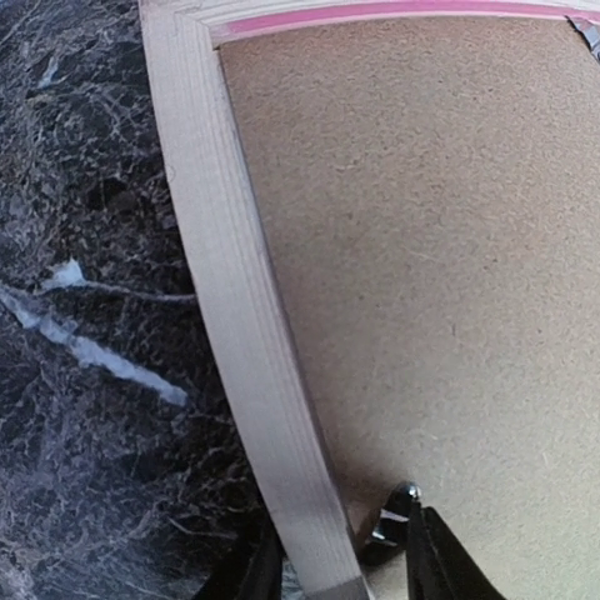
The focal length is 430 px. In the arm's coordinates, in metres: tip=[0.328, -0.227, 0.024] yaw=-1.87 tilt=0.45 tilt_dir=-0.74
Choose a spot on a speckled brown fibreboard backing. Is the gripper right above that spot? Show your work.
Speckled brown fibreboard backing: pixel (504, 221)
Going straight down, the gripper lands at: (341, 520)
Offset right in the picture: about 0.047 m
Offset up in the picture: about 0.074 m
Picture right, in the arm's axes = (cos(yaw), sin(yaw)) = (cos(-1.87), sin(-1.87)) = (-0.295, -0.956)
Picture up, in the arm's axes = (-sin(yaw), cos(yaw)) = (0.956, -0.295)
Move = offset right * picture right + offset up * picture up = 0.047 * (-0.295, -0.956) + 0.074 * (0.956, -0.295) = (0.057, -0.067) m
New position = tip + move = (0.328, -0.227) + (0.057, -0.067) = (0.385, -0.294) m
Distance to move = sqrt(0.057^2 + (-0.067)^2) = 0.088 m
Lined up (within 0.02 m)? 0.088 >= 0.02, so no
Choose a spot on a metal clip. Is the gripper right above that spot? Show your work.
Metal clip: pixel (585, 28)
Going straight down, the gripper lands at: (341, 520)
Offset right in the picture: about 0.092 m
Offset up in the picture: about 0.149 m
Picture right, in the arm's axes = (cos(yaw), sin(yaw)) = (cos(-1.87), sin(-1.87)) = (-0.295, -0.956)
Picture up, in the arm's axes = (-sin(yaw), cos(yaw)) = (0.956, -0.295)
Move = offset right * picture right + offset up * picture up = 0.092 * (-0.295, -0.956) + 0.149 * (0.956, -0.295) = (0.115, -0.132) m
New position = tip + move = (0.328, -0.227) + (0.115, -0.132) = (0.443, -0.359) m
Distance to move = sqrt(0.115^2 + (-0.132)^2) = 0.175 m
Lined up (within 0.02 m)? 0.175 >= 0.02, so no
